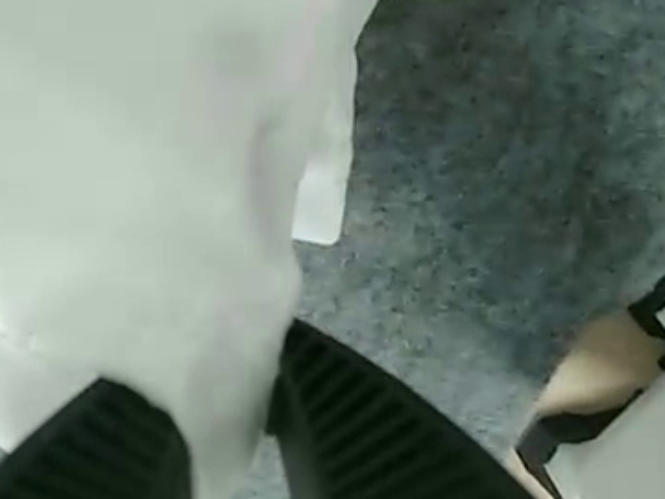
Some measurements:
Tell me how far into the scene pixel (289, 431) sits, measured from the camera. Use centimeters. Round it. Write numbers in words. Answer: Eleven centimetres.
How far does pixel (623, 4) lie from the point of view of this shot, in centimeters? Round it. Write numbers in words. Answer: Sixteen centimetres.
How far is pixel (370, 235) from me, looking through this camera, in centimeters? Round it. Write numbers in words. Answer: Eighteen centimetres.
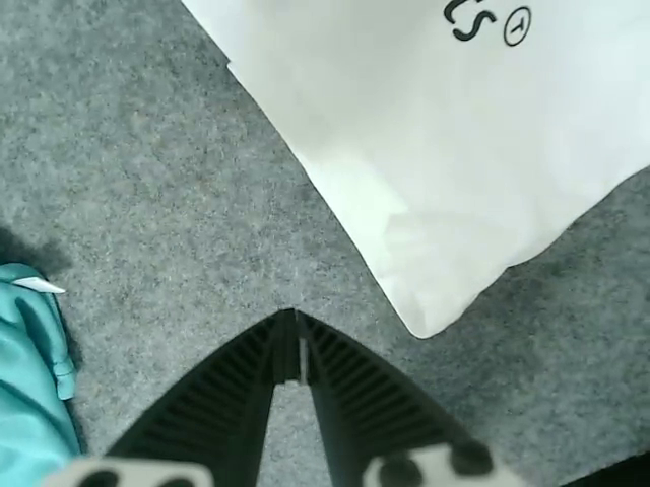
Tell me how far into the scene pixel (282, 206) sits, measured from the camera. Use centimeters. Round it. Write numbers in words. Answer: Eighteen centimetres.
How far does pixel (616, 461) lie from the point of view of this shot, in centimeters? Round it. Write numbers in words. Answer: Twenty-four centimetres.
How far is pixel (340, 293) from me, looking through this camera, in centimeters? Round it. Write numbers in words. Answer: Twenty centimetres.
